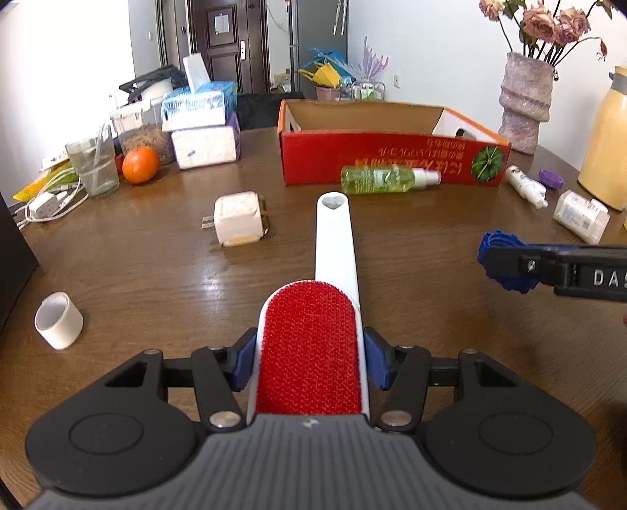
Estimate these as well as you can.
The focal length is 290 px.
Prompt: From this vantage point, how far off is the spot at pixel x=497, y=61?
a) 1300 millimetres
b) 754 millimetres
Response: b

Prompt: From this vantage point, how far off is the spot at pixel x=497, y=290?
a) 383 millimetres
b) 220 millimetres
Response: b

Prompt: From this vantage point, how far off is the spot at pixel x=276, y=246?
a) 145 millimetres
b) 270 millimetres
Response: b

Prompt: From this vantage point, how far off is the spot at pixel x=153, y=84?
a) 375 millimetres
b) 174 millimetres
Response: a

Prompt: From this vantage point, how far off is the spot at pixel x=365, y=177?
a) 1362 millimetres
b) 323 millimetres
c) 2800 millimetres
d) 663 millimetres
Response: b

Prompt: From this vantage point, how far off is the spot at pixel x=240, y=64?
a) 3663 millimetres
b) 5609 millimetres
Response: a

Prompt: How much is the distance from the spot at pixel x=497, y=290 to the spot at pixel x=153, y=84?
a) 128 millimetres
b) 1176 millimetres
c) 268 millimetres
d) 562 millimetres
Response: d

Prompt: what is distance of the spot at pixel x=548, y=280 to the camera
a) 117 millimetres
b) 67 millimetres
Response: a

